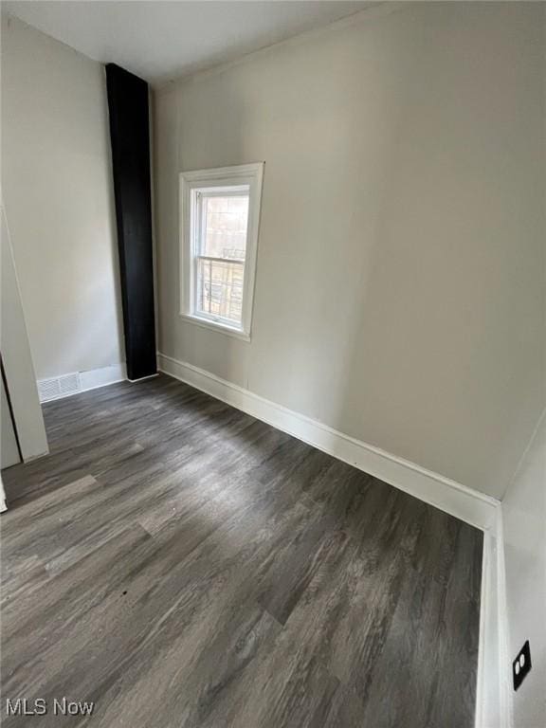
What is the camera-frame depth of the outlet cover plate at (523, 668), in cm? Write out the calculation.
Edge pixels: (527, 640), (515, 691)
Real size across the line of sight ≈ 16.8 cm
Size in pixels = √((527 − 515)² + (691 − 640)²) = 52 px
Focal length ≈ 290 px
Depth = focal length × real size ÷ size in pixels = 290 × 16.8 ÷ 52 = 93.7 cm
